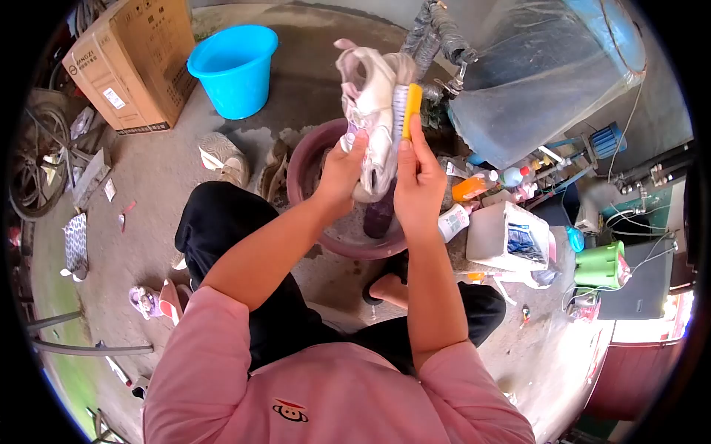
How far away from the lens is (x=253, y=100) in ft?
2.32

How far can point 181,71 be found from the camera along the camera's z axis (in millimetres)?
614

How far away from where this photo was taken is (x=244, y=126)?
2.597 feet

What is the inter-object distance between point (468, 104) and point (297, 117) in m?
0.65

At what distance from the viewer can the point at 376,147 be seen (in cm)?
24.3

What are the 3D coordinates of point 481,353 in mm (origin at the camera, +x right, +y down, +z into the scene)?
(592, 647, 795)

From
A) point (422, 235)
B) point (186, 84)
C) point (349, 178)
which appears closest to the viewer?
point (422, 235)

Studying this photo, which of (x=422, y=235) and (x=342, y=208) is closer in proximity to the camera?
(x=422, y=235)

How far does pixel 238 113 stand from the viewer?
73.8 centimetres

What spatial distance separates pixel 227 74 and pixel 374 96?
0.63 m

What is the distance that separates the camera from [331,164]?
0.28m

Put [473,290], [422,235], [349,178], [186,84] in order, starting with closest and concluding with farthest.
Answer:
1. [422,235]
2. [349,178]
3. [473,290]
4. [186,84]

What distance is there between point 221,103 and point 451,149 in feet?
3.32

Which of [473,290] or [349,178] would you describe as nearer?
[349,178]

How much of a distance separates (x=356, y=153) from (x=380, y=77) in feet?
0.33

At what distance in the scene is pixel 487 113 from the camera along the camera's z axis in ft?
1.70

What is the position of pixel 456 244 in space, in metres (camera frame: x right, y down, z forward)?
(0.317, 0.094, 0.659)

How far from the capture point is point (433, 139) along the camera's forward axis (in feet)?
2.90

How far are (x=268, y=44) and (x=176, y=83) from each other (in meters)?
0.49

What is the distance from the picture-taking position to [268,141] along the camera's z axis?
777 mm

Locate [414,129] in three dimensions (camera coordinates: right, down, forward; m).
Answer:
(0.065, -0.094, 0.233)

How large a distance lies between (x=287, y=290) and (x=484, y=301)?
42.7cm
